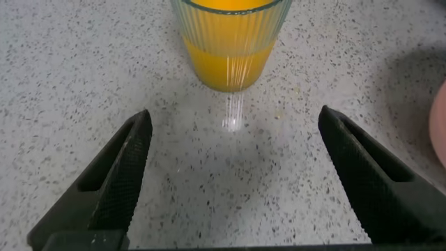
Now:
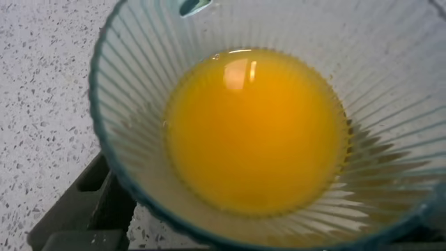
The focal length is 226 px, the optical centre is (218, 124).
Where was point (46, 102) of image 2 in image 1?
[89, 29]
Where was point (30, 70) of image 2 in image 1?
[74, 9]
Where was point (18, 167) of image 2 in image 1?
[76, 69]
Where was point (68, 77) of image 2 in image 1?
[103, 13]
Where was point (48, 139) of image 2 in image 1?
[94, 52]
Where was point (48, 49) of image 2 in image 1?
out of view
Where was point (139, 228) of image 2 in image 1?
[161, 99]
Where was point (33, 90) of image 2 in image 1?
[78, 22]
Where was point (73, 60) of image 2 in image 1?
[105, 1]
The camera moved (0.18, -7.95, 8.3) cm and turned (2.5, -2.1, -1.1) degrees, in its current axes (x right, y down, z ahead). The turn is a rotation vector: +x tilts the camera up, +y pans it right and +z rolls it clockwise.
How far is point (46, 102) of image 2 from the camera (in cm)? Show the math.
Match in image 1: (89, 29)
Lens distortion: small
Corrected for the turn = (89, 29) rotated by (-2.5, 2.1, 1.1) degrees = (104, 40)
Parallax in y = 40 - 102 = -62 px
Pixels from centre = 40 - 124 = -84 px
Depth = (focal length × move down - pixels from centre × move ahead) / parallax = (226 × (-7.95) - (-84) × 8.3) / (-62) = (-1796.7 - (-697.2)) / (-62) = -1099.5 / (-62) = 17.7 cm
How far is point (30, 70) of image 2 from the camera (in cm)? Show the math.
Match in image 1: (74, 9)
Lens distortion: small
Corrected for the turn = (74, 9) rotated by (-2.5, 2.1, 1.1) degrees = (90, 21)
Parallax in x = 90 - 30 = 60 px
Pixels from centre = 90 - 218 = -128 px
Depth = (focal length × move right - pixels from centre × move ahead) / parallax = (226 × 0.18 - (-128) × 8.3) / 60 = (40.68 - (-1062.4)) / 60 = 1103.08 / 60 = 18.4 cm
